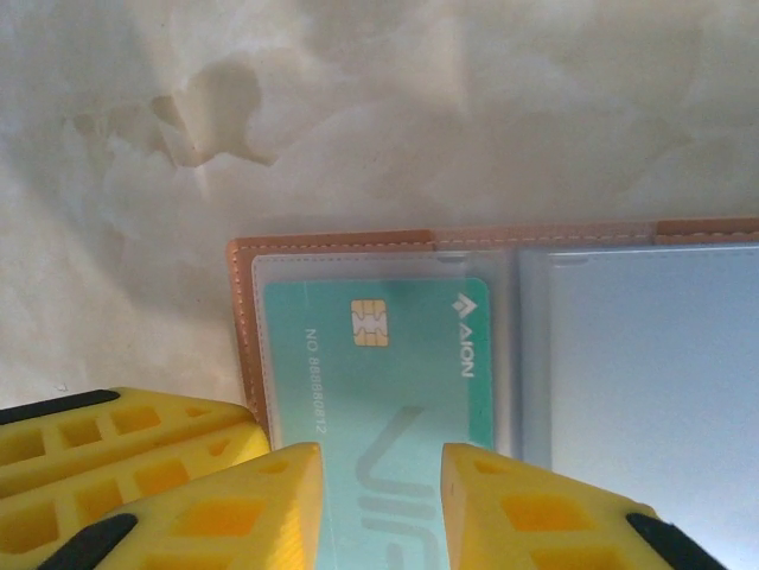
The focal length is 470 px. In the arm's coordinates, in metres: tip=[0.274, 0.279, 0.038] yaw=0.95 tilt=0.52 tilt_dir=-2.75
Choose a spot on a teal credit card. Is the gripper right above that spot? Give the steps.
Teal credit card: at (381, 362)
Going straight down, the gripper lands at: (417, 426)
Error right in the picture ≈ -0.009 m
Error up in the picture ≈ 0.014 m
Picture right, in the arm's axes = (cos(yaw), sin(yaw)) = (cos(0.95), sin(0.95)) = (0.582, 0.813)
Picture up, in the arm's axes = (-sin(yaw), cos(yaw)) = (-0.813, 0.582)
Move = error right × picture right + error up × picture up = -0.009 × (0.582, 0.813) + 0.014 × (-0.813, 0.582) = (-0.017, 0.001) m
Goal = tip + move = (0.274, 0.279) + (-0.017, 0.001) = (0.257, 0.280) m
Distance to move = √((-0.017)² + 0.001²) = 0.017 m
Lined up (within 0.02 m)? 0.017 < 0.02, so yes
